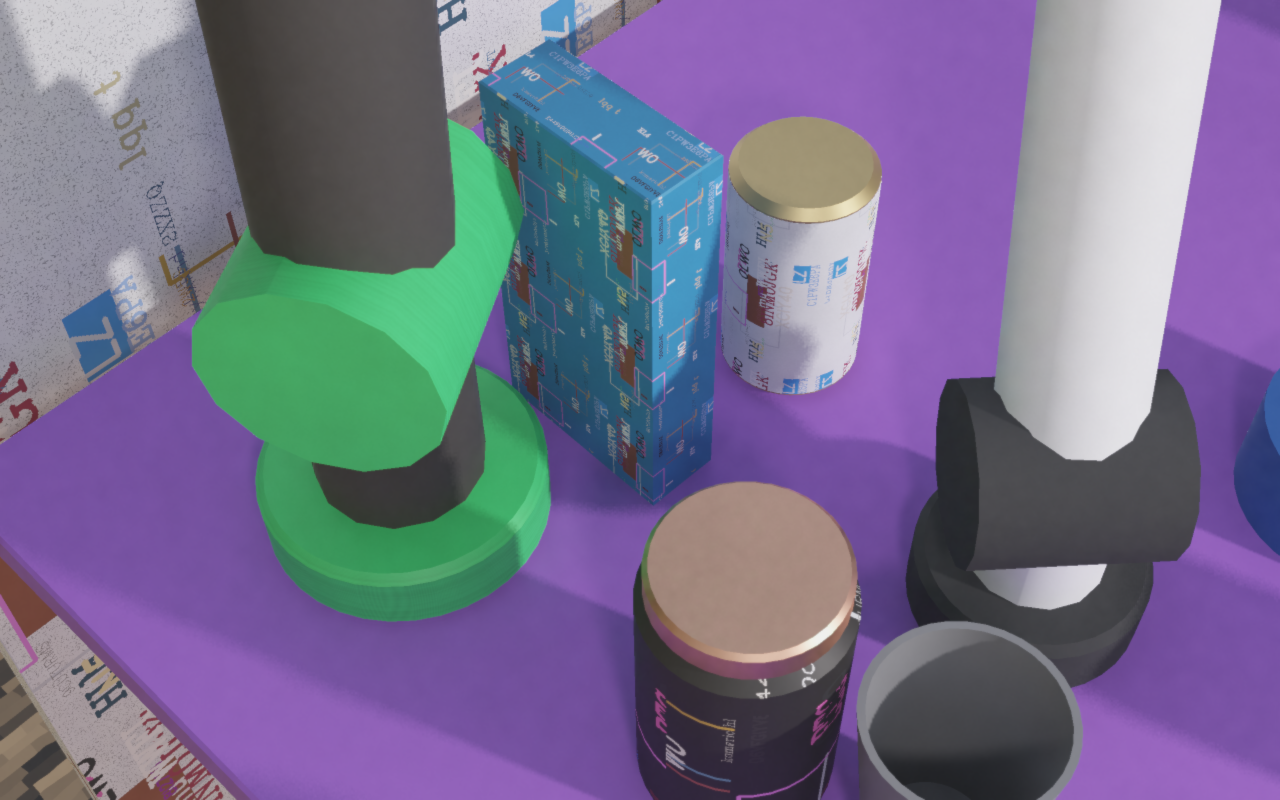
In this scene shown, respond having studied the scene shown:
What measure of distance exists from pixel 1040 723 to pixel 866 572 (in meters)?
0.14

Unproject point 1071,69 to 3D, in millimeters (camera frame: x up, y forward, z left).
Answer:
(106, 511, -138)

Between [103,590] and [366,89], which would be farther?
[103,590]

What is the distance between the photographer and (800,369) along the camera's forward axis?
74.1 centimetres

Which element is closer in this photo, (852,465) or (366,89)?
(366,89)

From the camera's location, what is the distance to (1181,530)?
0.59m

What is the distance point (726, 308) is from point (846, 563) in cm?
23.1

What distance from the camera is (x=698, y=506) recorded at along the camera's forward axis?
551mm

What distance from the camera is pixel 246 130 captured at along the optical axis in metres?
0.51

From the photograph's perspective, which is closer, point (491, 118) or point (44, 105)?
point (491, 118)

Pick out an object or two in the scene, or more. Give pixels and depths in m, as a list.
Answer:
- box [609, 266]: 0.625 m

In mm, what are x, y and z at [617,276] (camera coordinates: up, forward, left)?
(48, 625, 9)

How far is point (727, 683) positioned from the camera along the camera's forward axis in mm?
527

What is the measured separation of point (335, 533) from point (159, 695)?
0.10 meters

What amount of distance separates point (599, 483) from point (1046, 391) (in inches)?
9.09

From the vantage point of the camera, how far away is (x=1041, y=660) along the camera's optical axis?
554mm

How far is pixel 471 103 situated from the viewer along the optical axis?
921 millimetres

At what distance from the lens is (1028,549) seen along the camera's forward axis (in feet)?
1.95
